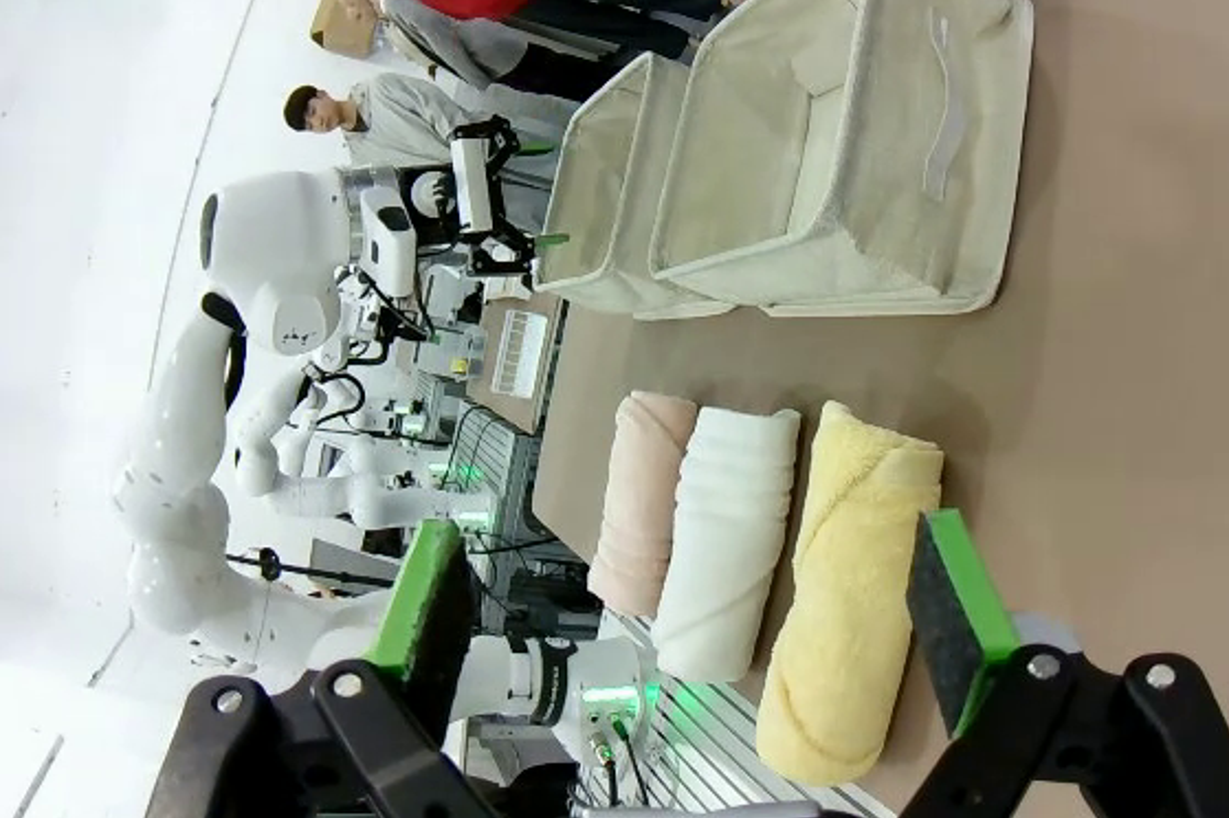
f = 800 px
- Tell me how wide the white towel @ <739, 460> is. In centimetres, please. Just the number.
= 7.8
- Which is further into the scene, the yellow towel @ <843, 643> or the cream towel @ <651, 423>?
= cream towel
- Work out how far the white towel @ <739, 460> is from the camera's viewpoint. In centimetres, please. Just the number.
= 57.3
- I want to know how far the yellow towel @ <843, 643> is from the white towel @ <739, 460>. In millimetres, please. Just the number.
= 180
